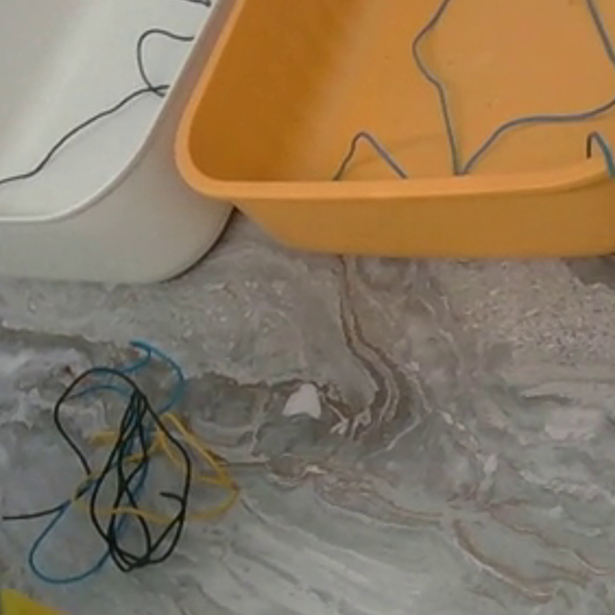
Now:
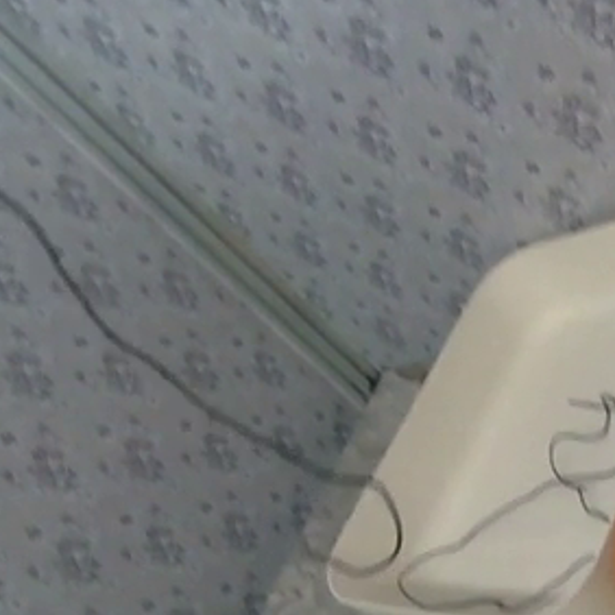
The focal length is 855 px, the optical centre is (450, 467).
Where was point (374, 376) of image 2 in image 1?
out of view
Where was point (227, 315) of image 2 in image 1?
out of view
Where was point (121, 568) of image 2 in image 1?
out of view
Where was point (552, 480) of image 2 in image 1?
[142, 89]
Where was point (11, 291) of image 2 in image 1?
out of view
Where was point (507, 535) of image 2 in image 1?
[89, 155]
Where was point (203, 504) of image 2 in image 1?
out of view
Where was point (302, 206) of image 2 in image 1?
out of view
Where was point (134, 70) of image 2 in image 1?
out of view
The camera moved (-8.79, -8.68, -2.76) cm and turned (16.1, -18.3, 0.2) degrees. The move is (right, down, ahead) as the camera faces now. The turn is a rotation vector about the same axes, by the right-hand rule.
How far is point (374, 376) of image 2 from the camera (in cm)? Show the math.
Match in image 1: out of view, so can't triangulate
Estimated depth: about 101.6 cm
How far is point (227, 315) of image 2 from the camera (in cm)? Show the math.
Match in image 1: out of view, so can't triangulate
Estimated depth: about 92.1 cm
